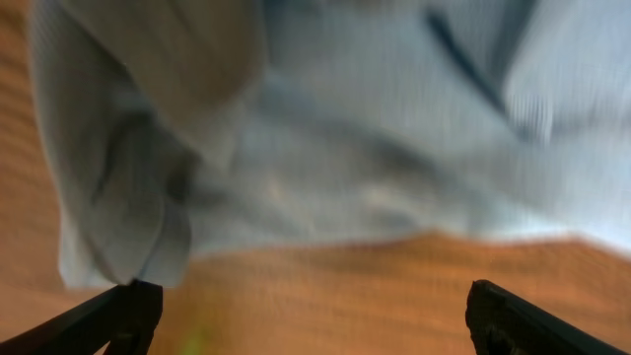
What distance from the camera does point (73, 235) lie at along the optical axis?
0.374ft

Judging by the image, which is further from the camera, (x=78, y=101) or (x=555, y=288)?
(x=555, y=288)

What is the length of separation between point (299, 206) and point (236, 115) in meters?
0.039

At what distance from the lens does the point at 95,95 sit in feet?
0.296

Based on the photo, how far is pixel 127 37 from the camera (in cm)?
8.3

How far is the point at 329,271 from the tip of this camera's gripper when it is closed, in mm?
41

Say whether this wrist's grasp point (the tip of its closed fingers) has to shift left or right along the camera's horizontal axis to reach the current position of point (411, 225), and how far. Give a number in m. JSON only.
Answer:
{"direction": "right", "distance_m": 0.037}

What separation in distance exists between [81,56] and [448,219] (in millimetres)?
128

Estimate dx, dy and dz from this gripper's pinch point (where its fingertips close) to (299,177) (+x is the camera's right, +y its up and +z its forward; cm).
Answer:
(-0.5, 3.4, 1.3)

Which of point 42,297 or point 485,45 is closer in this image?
point 485,45

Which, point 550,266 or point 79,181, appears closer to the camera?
point 79,181

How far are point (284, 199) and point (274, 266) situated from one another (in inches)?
1.38

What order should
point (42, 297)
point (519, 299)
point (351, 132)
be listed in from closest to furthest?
point (519, 299)
point (351, 132)
point (42, 297)

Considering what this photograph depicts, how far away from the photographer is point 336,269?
0.441 feet

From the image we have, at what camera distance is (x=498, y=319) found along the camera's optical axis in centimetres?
8.0

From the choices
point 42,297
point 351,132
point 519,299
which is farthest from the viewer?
point 42,297

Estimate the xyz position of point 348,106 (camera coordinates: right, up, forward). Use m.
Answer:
(0.009, 0.021, 0.095)

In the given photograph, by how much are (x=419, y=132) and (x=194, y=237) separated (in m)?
0.089

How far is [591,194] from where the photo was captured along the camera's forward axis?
11.7 cm

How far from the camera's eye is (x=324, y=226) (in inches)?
4.76

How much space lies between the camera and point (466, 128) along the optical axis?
0.329 feet

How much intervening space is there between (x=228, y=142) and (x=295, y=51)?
0.114 feet

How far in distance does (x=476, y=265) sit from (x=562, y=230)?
1.39 inches

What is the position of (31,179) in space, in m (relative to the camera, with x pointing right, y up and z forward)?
(-0.094, 0.000, 0.105)

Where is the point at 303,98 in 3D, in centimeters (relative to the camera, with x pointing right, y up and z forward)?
(-0.4, 2.3, 9.3)

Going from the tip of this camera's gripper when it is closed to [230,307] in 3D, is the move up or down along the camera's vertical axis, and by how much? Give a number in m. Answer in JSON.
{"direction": "down", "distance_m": 0.025}

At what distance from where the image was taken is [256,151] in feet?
0.336
